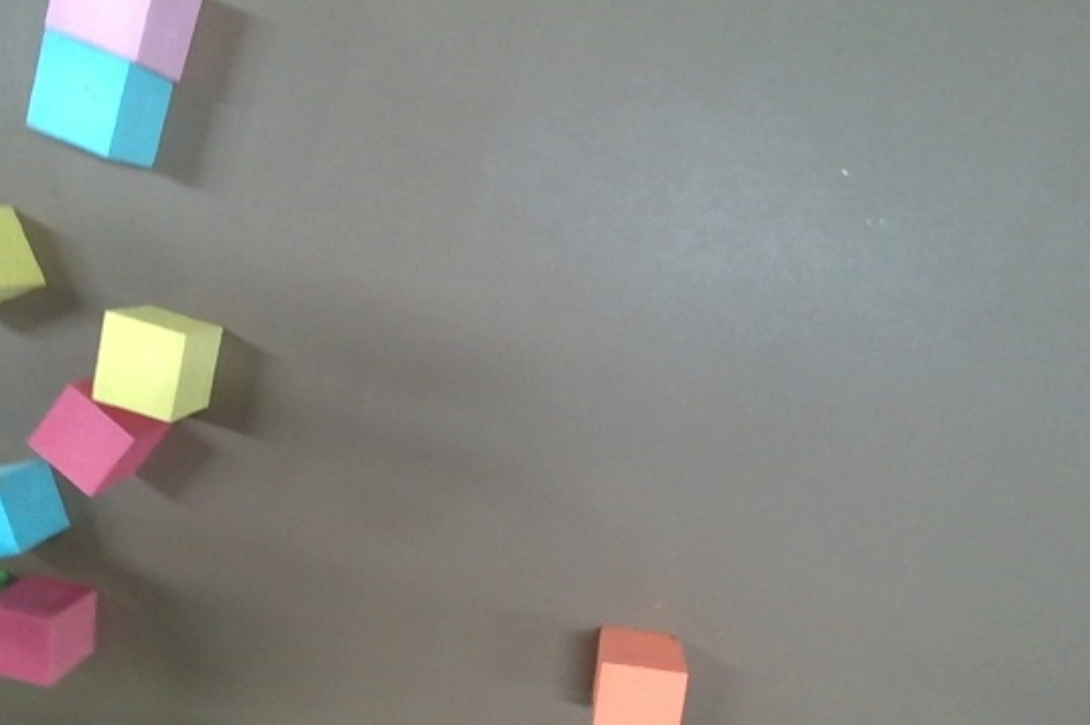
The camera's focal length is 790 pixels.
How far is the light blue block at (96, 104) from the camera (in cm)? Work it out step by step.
Physical size ≈ 6.1 cm
Endpoints: (80, 146), (116, 55)
Size in pixels = √((116 − 80)² + (146 − 55)²) = 98 px
Depth = focal length × physical size ÷ size in pixels = 790 × 6.1 ÷ 98 = 49.2 cm
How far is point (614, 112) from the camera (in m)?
0.516
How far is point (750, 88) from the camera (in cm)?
50.3
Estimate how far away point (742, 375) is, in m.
0.546
